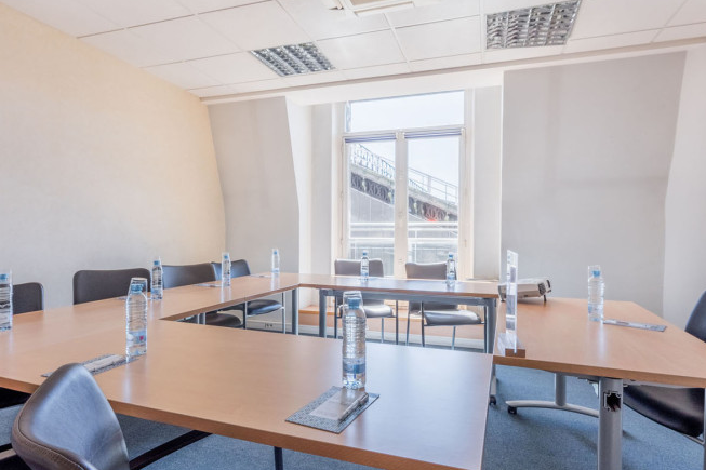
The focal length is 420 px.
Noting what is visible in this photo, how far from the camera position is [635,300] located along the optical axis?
3.93m

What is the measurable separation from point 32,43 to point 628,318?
168 inches

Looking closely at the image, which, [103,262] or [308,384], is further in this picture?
[103,262]

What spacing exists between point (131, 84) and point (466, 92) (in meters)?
3.56

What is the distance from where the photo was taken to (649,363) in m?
1.42

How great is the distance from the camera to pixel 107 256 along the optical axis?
3.61 meters

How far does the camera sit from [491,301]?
308cm

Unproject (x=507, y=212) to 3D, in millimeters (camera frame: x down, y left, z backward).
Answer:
(-229, -1545, -4274)

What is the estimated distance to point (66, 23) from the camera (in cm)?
306

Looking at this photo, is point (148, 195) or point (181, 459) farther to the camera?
point (148, 195)

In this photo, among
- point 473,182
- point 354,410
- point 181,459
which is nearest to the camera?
point 354,410

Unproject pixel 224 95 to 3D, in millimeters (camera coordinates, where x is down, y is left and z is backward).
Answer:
(-1590, 1477, -4748)

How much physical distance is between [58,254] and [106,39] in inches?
69.0

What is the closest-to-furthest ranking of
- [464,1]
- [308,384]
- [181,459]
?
[308,384]
[181,459]
[464,1]

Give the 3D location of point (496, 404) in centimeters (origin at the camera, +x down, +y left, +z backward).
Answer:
(120, -101, -300)

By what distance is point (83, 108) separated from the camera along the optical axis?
134 inches

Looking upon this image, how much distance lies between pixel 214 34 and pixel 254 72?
83 centimetres

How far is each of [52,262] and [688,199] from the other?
208 inches

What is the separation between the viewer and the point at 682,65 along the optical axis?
3.59 metres

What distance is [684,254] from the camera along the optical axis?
12.4 feet

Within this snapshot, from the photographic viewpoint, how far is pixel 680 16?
308 cm

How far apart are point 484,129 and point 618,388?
3861 millimetres

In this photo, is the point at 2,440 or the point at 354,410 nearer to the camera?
the point at 354,410
